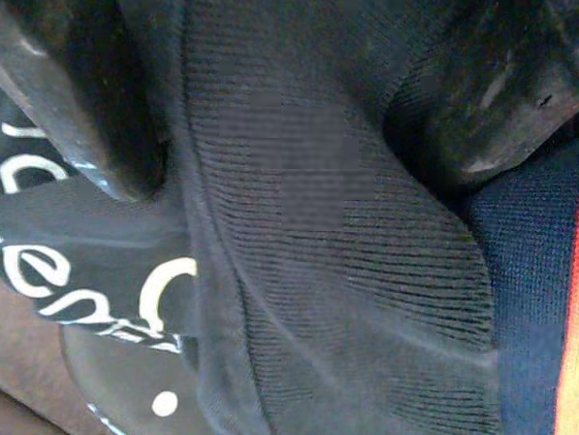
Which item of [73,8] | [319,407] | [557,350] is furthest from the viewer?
[319,407]

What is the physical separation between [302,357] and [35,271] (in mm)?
102

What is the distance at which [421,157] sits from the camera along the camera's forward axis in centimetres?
8.2

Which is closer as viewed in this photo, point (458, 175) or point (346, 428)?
point (458, 175)

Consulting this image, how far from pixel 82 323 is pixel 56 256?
0.126 feet

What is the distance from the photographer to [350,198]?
0.253 feet

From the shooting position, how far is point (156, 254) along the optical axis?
0.123 metres

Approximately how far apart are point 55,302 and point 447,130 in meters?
0.148

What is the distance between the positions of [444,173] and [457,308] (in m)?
0.028

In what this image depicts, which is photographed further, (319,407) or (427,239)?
(319,407)

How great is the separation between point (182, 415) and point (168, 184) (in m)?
0.271

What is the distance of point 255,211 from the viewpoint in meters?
0.081

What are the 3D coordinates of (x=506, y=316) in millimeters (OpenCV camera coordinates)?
(44, 20, 78)

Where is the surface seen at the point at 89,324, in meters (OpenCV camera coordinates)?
(-0.083, 0.044, 0.155)

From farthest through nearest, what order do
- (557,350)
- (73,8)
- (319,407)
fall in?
(319,407)
(557,350)
(73,8)

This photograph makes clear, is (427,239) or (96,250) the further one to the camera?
(96,250)

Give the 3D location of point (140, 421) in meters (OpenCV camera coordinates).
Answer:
(-0.122, 0.167, 0.307)

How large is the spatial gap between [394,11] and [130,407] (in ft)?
1.114

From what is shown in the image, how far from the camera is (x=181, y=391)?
0.305 m

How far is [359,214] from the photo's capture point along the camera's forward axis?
7.7cm

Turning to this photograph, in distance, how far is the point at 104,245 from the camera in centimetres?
12.1

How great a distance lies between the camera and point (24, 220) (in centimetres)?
11.8

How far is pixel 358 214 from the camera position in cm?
7.7
